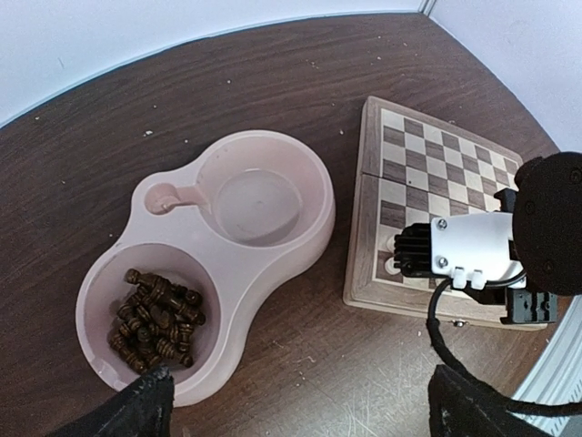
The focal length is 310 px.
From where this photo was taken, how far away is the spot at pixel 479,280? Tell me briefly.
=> Approximately 17.4 cm.
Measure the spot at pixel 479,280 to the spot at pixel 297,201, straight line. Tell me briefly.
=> Roughly 20.3 cm.
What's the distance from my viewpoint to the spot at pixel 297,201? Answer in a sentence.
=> Its depth is about 32.6 cm.
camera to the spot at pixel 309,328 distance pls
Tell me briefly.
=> Looks like 28.4 cm.
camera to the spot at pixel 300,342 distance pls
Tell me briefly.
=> 27.7 cm from the camera.
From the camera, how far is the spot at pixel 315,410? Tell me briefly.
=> Somewhere near 25.2 cm.
